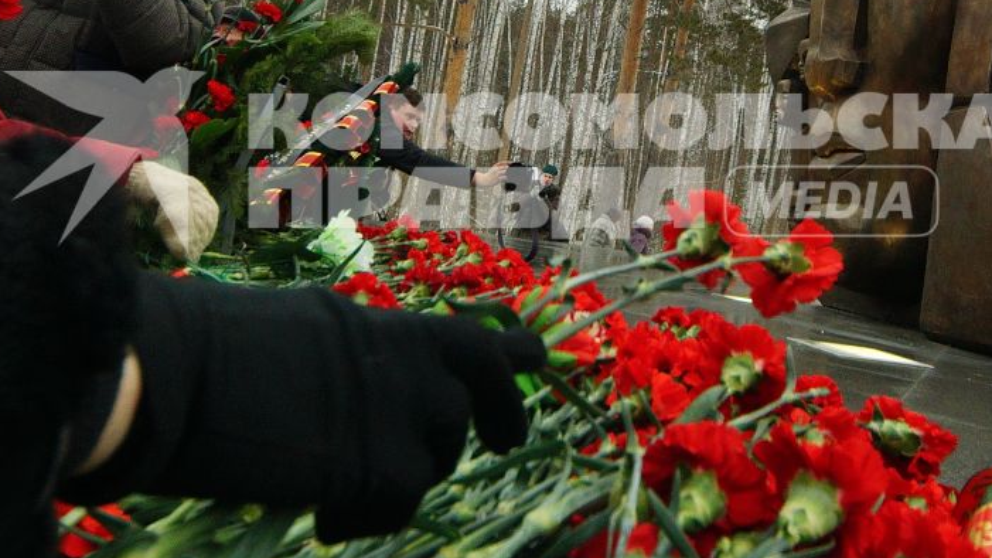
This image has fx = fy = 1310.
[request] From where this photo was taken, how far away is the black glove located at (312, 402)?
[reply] 66.9cm
